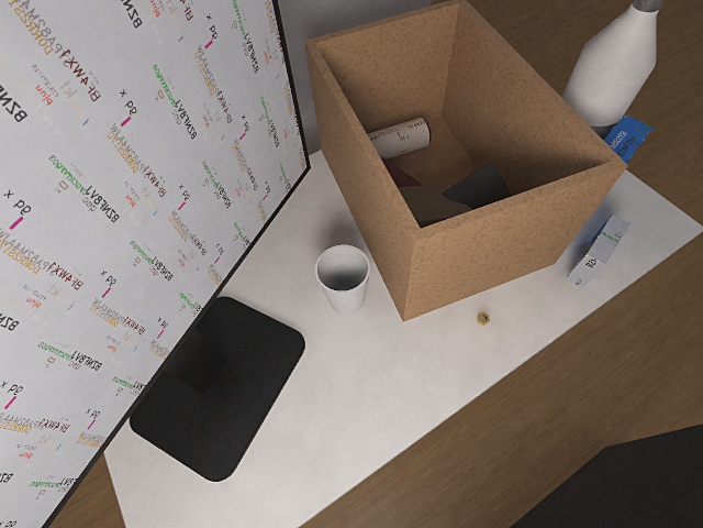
Who's closer to the camera, the monitor at pixel column 136, row 234 or the box at pixel column 598, row 251?
The monitor
How far off is the cup at pixel column 343, row 276 from whoever took this picture in centimetres?
~62.5cm
The point at column 398, row 83 is how far from the camera in centimetres?
~71.8cm
Checking: how far is the can at pixel column 401, row 138 from my camera right now in centimetres?
~73.6cm
Could you estimate how far the point at column 102, row 474 is from the camera in centimetres?
~131.7cm
I need to know which of the point at column 331, row 499 and the point at column 164, row 271 is farther from the camera.
The point at column 331, row 499
What distance is the point at column 358, row 436 from the camera at in centimetres?
~54.2cm
